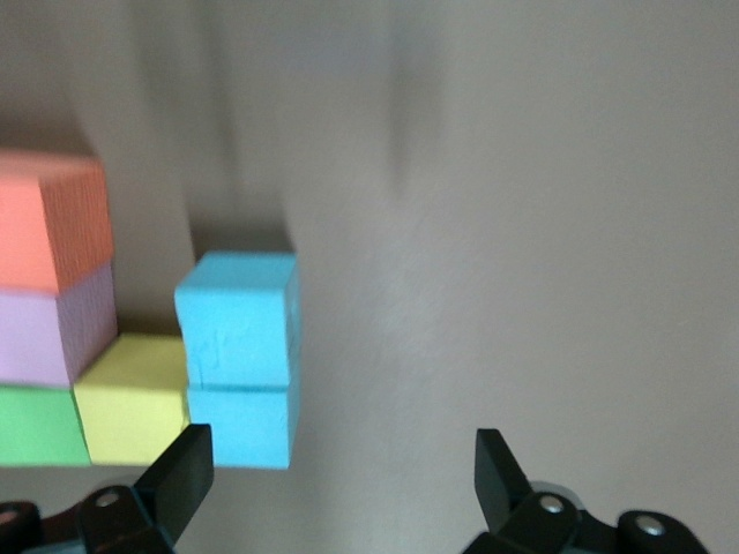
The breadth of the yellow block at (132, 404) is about 2.5 inches.
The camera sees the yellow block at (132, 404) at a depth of 10.2 inches.
